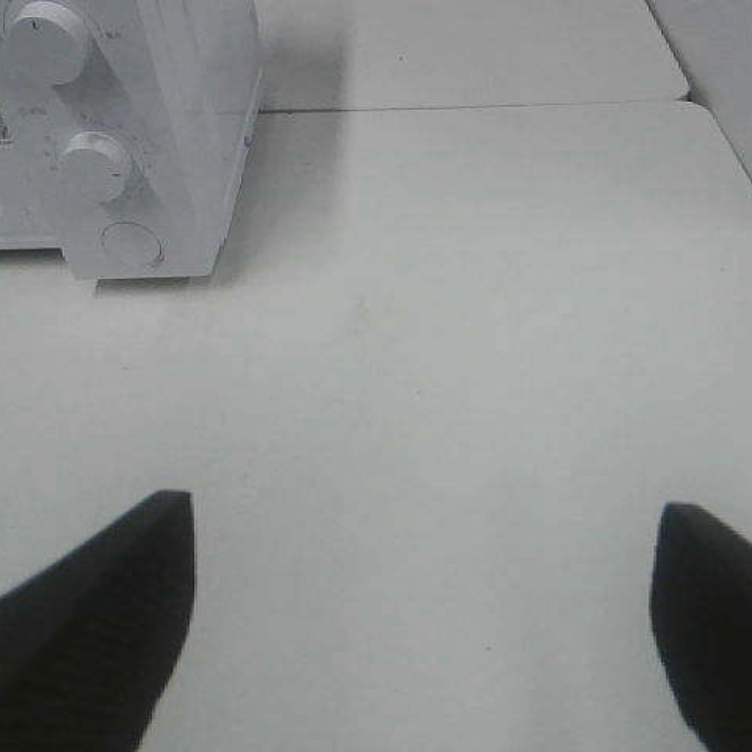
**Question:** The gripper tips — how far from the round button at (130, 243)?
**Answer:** Roughly 0.436 m

